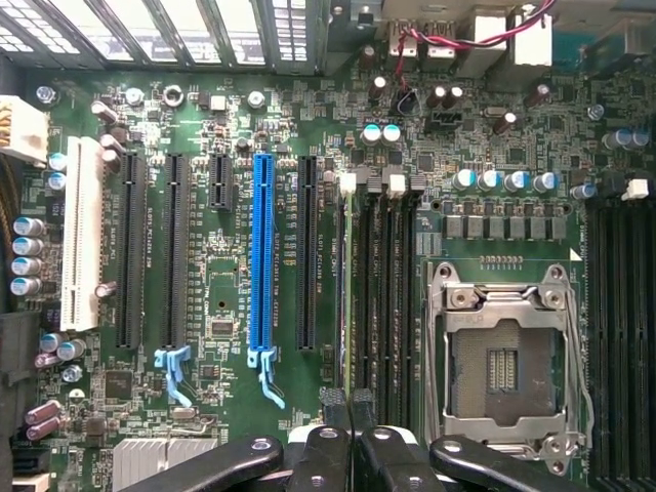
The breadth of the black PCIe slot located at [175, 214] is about 12 millimeters.
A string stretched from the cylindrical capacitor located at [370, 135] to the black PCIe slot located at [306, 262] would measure 67 millimeters.
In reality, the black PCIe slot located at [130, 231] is 11 millimeters wide.
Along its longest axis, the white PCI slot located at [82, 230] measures 86 millimeters.
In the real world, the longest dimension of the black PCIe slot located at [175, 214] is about 87 millimeters.
